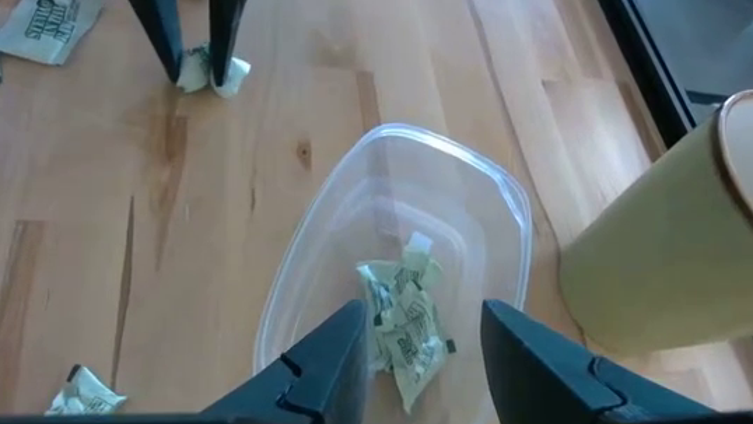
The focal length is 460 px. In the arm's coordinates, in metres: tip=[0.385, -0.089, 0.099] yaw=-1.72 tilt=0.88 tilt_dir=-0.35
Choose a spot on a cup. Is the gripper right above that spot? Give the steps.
Cup: at (704, 262)
Going straight down, the gripper lands at: (357, 401)
Offset right in the picture ≈ 0.119 m
Offset up in the picture ≈ 0.042 m
Picture right, in the arm's axes = (cos(yaw), sin(yaw)) = (cos(-1.72), sin(-1.72)) = (-0.149, -0.989)
Picture up, in the arm's axes = (-sin(yaw), cos(yaw)) = (0.989, -0.149)
Move = offset right * picture right + offset up * picture up = 0.119 * (-0.149, -0.989) + 0.042 * (0.989, -0.149) = (0.024, -0.124) m
Target = tip + move = (0.385, -0.089) + (0.024, -0.124) = (0.409, -0.213) m
Distance to move = sqrt(0.024^2 + (-0.124)^2) = 0.126 m
Lined up (within 0.02 m)? 0.126 >= 0.02, so no
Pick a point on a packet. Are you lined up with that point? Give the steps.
Packet: at (41, 32)
Going straight down, the gripper lands at: (357, 401)
Offset right in the picture ≈ -0.177 m
Offset up in the picture ≈ 0.175 m
Picture right, in the arm's axes = (cos(yaw), sin(yaw)) = (cos(-1.72), sin(-1.72)) = (-0.149, -0.989)
Picture up, in the arm's axes = (-sin(yaw), cos(yaw)) = (0.989, -0.149)
Move = offset right * picture right + offset up * picture up = -0.177 * (-0.149, -0.989) + 0.175 * (0.989, -0.149) = (0.199, 0.149) m
Target = tip + move = (0.385, -0.089) + (0.199, 0.149) = (0.584, 0.060) m
Distance to move = sqrt(0.199^2 + 0.149^2) = 0.249 m
Lined up (within 0.02 m)? 0.249 >= 0.02, so no
